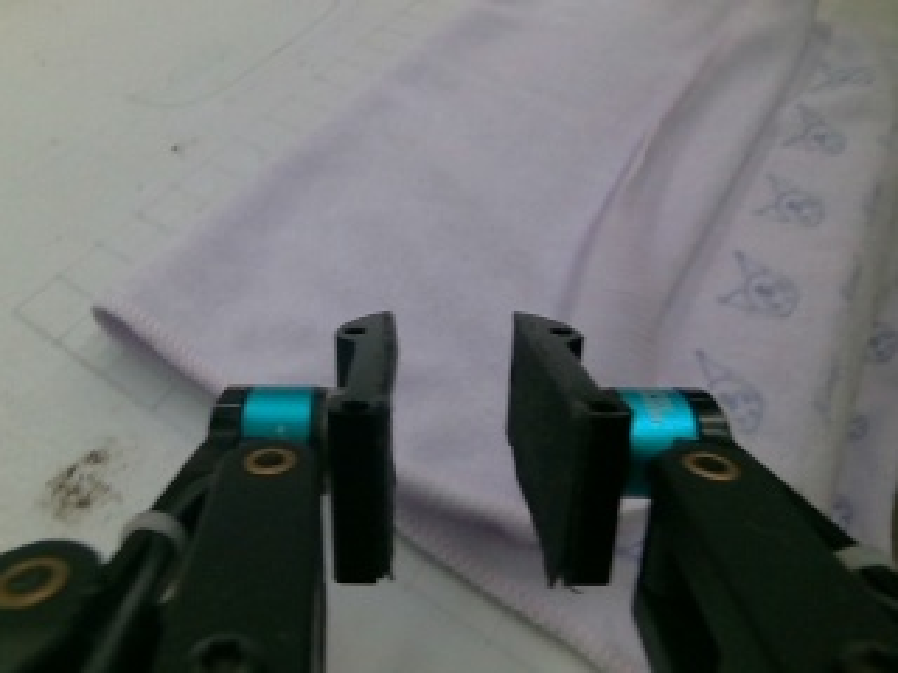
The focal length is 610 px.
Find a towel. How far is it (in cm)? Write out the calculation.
Location: (646, 169)
Edges: (365, 94), (897, 464)
Span in the image = sqrt((897 - 365)^2 + (464 - 94)^2) = 648 px
Actual span ≈ 25.2 cm
Depth = focal length * actual span / span in the image = 610 * 25.2 / 648 = 23.7 cm
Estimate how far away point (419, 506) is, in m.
0.165
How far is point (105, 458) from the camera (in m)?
0.177
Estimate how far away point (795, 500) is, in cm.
6.8
